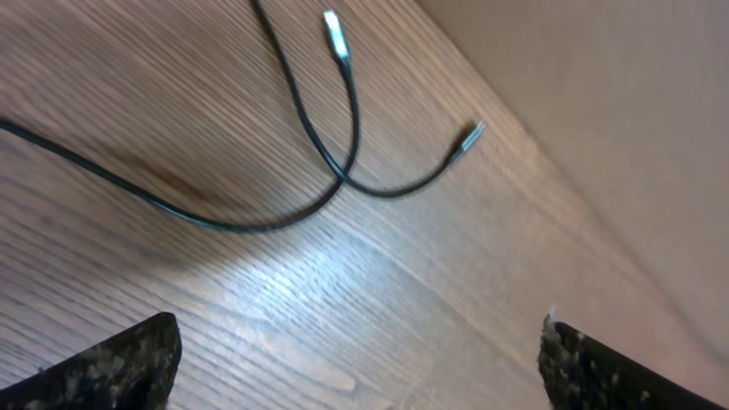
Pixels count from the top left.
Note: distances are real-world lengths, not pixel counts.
Quick check: how far is the spot at pixel (429,216) from the spot at pixel (191,32)? Answer in a sentence.
It's about 8.3 inches.
Estimate how far the spot at pixel (101,179) lies from the spot at pixel (155,72) in the physical scene. Answer in a sentence.
It comes to 2.9 inches.
For the spot at pixel (429,216) and the spot at pixel (155,72), which is farther from the camera? Tell me briefly.
Probably the spot at pixel (429,216).
Estimate how far from the lens the spot at pixel (206,294) is. Answer in a sentence.
The camera is 9.4 inches from the spot at pixel (206,294).
What depth would a depth sensor at the camera report for the spot at pixel (101,179)? Answer in a sentence.
It's about 8.6 inches away.
Say whether the spot at pixel (211,378) is located less than 20 inches from the camera that shot this.
Yes
Estimate how far the spot at pixel (251,355) lies from the spot at pixel (211,378) in the physical scene. Tell me briefly.
Somewhere around 1.1 inches.
does the camera sit more than 7 inches from the spot at pixel (251,355)
Yes
